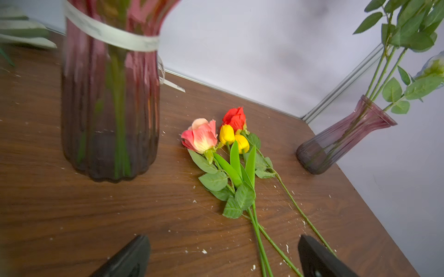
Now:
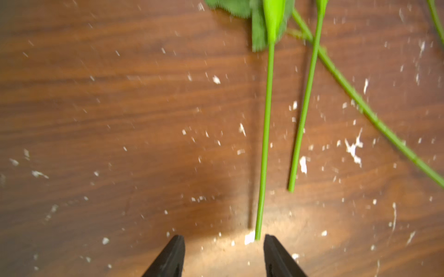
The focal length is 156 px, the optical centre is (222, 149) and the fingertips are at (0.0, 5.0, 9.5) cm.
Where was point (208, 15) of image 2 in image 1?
[198, 205]
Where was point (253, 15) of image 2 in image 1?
[228, 199]
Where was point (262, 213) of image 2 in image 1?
out of view
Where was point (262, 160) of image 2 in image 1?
out of view
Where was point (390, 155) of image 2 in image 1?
out of view
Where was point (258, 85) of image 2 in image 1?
[231, 253]
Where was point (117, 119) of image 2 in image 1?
out of view
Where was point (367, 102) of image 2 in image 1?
[290, 259]
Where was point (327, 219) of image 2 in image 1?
out of view
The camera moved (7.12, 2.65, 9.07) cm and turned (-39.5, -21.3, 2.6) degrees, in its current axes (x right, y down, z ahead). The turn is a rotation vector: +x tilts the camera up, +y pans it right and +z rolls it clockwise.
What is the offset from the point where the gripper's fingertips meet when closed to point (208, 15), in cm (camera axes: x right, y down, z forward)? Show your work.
Same point in image 1: (198, 205)
Lens distortion: small, but non-square pixels can throw off triangulation
Depth ≈ 14.9 cm
Right of the camera ≈ -1.4 cm
Down from the camera ≈ -12.1 cm
From the fingertips = (right, down, depth) − fingertips = (-1.4, -12.1, 14.9) − (0.0, 5.0, 9.5) = (-1.4, -17.1, 5.4) cm
If I closed now, would that point be between the fingertips? no
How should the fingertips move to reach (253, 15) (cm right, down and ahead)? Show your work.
Same point in image 1: (228, 199)
Lens distortion: small, but non-square pixels can throw off triangulation
Depth ≈ 14.3 cm
Right of the camera ≈ 2.9 cm
Down from the camera ≈ -11.6 cm
From the fingertips = (right, down, depth) − fingertips = (2.9, -11.6, 14.3) − (0.0, 5.0, 9.5) = (2.9, -16.6, 4.8) cm
If I closed now, would that point be between the fingertips? no
